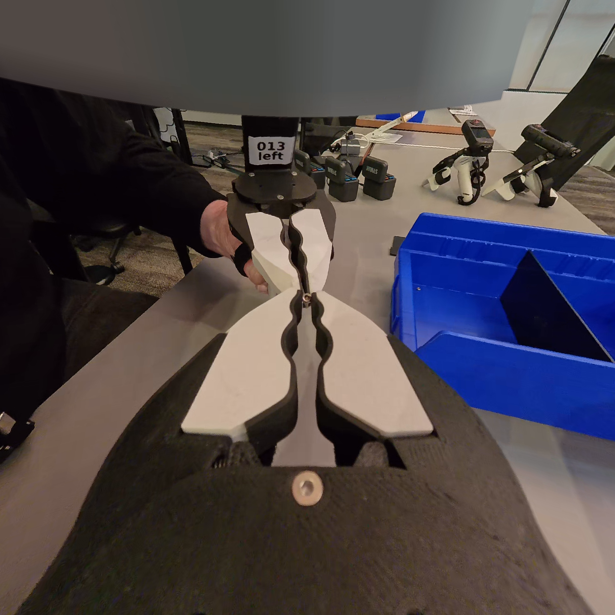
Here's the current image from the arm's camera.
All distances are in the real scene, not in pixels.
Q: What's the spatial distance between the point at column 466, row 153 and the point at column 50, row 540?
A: 90.2 cm
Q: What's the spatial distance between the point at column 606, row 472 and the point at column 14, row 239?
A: 54.4 cm
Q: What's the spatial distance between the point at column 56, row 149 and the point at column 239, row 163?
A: 343.2 cm
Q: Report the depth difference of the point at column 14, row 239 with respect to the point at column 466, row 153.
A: -40.2 cm
